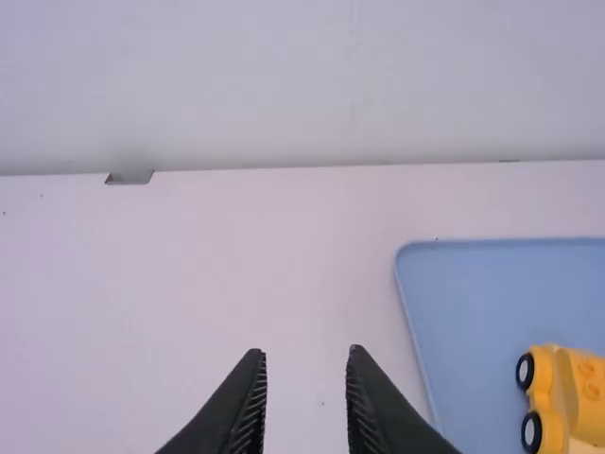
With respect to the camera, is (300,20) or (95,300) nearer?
(95,300)

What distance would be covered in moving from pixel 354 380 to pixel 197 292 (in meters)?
0.329

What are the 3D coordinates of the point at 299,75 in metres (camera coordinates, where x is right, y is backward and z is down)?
(-0.006, -0.480, -0.203)

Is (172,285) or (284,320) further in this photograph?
(172,285)

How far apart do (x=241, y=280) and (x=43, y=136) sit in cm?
38.7

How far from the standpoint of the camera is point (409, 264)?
40.9cm

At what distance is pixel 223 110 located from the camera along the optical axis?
0.511 meters

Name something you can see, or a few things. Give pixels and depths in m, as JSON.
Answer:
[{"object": "yellow taxi", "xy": [588, 383], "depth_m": 0.256}]

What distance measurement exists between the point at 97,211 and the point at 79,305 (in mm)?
157

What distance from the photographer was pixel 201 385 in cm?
31.1

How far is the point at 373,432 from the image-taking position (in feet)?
0.210

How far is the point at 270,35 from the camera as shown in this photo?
446 mm

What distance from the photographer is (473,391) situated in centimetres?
30.5

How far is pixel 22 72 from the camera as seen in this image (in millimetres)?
469

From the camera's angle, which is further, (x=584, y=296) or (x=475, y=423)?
(x=584, y=296)

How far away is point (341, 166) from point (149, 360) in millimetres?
366

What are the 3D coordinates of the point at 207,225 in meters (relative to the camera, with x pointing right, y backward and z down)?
(-0.119, -0.461, -0.007)

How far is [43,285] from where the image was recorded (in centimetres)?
39.2
